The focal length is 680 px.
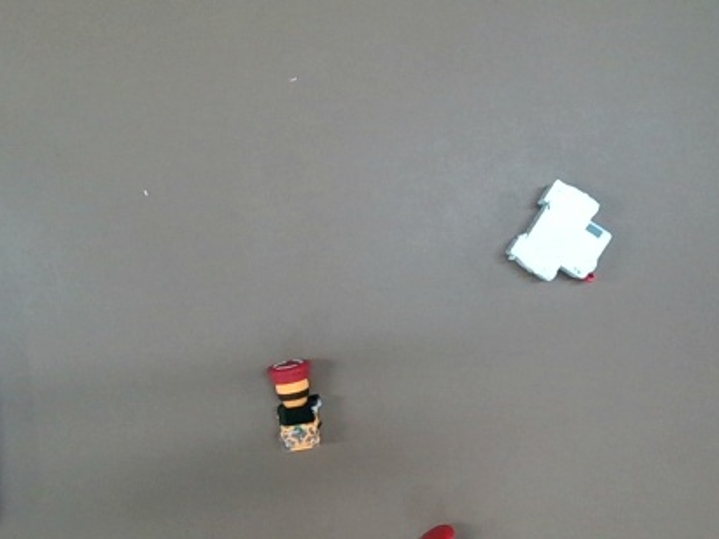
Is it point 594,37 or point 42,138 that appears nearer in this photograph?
point 594,37

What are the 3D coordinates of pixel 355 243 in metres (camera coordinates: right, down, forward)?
(-0.003, -0.023, 0.613)

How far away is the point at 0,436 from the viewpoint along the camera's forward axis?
646 mm

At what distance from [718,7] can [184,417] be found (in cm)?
59.9

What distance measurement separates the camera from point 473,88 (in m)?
0.60

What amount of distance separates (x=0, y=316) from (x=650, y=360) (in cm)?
59.8

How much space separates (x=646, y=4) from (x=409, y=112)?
22.5cm

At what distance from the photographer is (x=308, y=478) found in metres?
0.62

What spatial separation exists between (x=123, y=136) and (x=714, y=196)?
0.53 m

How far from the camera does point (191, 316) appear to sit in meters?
0.63

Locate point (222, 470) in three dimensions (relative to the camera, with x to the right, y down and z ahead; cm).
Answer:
(-12.8, 18.8, 62.7)

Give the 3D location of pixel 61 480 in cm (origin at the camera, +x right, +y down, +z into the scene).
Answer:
(-28.2, 20.1, 64.2)

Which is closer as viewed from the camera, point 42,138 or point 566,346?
point 566,346

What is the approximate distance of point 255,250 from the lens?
2.038 feet

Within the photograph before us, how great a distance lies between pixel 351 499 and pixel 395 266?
22.1 cm

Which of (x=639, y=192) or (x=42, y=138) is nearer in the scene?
(x=639, y=192)

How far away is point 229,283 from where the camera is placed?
624 millimetres

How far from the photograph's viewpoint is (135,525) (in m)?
0.64

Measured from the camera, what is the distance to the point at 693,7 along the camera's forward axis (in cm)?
58.2

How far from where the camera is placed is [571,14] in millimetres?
592

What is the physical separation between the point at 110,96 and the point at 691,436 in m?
0.61
